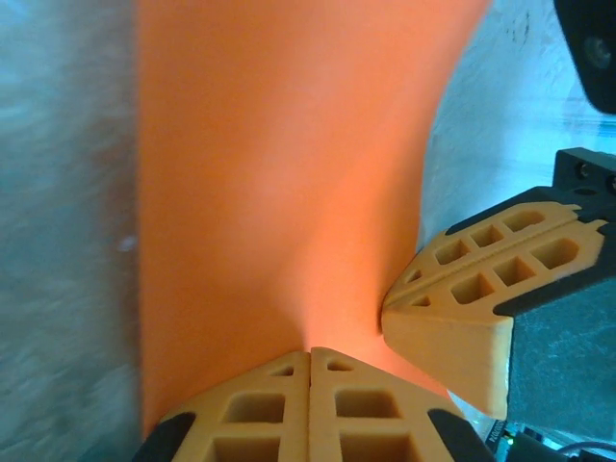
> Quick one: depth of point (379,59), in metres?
0.087 m.
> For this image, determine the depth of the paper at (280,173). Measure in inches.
2.9 in.
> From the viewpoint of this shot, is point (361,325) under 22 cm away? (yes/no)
Yes.
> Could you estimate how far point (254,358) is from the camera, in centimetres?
8.1 cm.
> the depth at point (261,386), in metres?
0.072 m.
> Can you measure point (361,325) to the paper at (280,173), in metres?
0.061 m.
